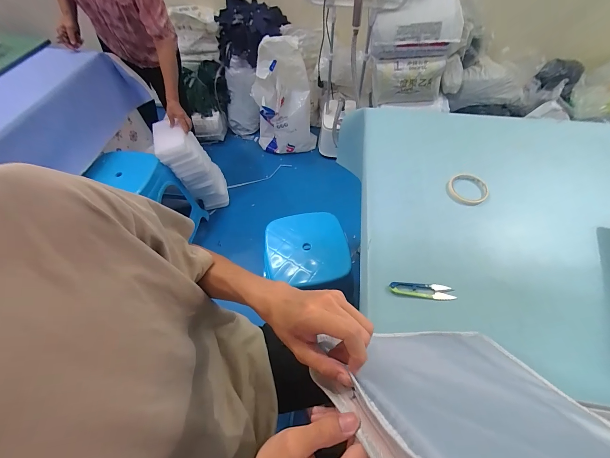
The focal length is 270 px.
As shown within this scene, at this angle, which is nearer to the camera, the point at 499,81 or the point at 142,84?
the point at 142,84

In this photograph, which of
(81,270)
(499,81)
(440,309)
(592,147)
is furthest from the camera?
(499,81)

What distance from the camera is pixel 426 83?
1401 millimetres

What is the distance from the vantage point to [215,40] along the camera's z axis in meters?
1.72

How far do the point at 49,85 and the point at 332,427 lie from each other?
1.49m

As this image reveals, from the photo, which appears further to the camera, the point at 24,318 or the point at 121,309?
the point at 121,309

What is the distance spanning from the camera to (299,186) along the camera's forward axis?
5.358 feet

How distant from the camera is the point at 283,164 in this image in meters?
1.77

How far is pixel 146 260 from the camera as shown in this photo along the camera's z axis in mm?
293

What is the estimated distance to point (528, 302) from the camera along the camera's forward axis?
504mm

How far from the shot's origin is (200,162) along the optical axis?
123.9cm

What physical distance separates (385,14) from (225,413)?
5.356 ft

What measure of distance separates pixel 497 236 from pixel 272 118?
1418mm

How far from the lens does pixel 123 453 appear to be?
9.48 inches

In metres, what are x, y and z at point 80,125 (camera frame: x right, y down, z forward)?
(-0.939, -0.431, 1.124)

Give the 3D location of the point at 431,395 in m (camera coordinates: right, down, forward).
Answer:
(0.129, 0.170, 0.274)

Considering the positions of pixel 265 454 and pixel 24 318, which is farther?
pixel 265 454

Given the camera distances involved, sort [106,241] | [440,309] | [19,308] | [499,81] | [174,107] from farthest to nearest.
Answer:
[499,81] > [174,107] > [440,309] > [106,241] > [19,308]

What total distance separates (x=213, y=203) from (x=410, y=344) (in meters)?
1.38

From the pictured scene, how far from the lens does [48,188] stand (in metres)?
0.21

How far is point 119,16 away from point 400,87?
1262 mm

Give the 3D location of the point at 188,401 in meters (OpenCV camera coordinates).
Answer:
(-0.149, 0.221, 0.343)

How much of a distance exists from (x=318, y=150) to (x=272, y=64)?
1.846ft
